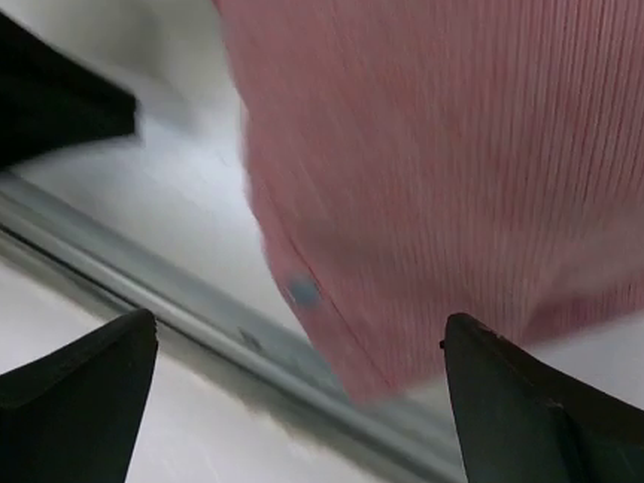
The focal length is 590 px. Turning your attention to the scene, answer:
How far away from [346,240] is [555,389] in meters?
0.101

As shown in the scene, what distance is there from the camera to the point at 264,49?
16.9 centimetres

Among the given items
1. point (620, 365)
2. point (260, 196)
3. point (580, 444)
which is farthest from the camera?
point (620, 365)

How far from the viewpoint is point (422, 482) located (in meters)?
0.290

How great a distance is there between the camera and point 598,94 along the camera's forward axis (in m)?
0.142

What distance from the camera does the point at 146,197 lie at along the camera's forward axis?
28.2cm

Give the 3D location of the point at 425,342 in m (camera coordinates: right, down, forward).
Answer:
(0.035, 0.034, 0.199)

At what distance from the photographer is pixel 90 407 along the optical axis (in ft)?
0.354

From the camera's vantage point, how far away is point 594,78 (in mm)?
140

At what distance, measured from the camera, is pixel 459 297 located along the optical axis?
0.188 metres

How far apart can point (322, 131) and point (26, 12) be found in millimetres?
184

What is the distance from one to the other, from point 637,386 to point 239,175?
198 mm

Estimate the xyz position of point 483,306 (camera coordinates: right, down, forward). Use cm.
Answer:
(5.2, 2.1, 18.9)

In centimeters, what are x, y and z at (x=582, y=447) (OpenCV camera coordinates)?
(3.2, 2.6, 7.2)

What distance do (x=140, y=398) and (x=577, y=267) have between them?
0.461 feet

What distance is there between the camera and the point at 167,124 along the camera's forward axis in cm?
26.8

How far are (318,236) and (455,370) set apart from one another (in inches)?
2.71

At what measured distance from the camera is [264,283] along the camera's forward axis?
28.0cm

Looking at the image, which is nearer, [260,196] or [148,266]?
[260,196]

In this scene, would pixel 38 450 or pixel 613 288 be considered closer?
pixel 38 450

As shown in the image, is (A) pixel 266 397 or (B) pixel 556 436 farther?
(A) pixel 266 397

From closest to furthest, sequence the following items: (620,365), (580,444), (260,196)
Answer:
(580,444) < (260,196) < (620,365)

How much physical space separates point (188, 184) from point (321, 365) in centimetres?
10.8
